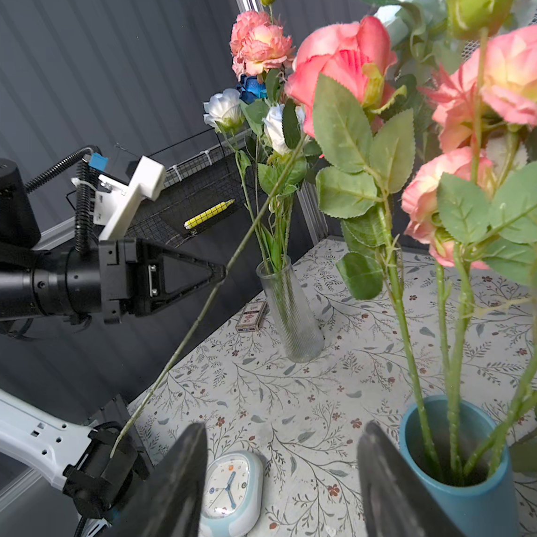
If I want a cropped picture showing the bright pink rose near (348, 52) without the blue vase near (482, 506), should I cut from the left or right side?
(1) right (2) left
1
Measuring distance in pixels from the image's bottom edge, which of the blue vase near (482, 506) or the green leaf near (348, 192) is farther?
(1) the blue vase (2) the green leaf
2
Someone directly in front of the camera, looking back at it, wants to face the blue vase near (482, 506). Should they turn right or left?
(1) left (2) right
1
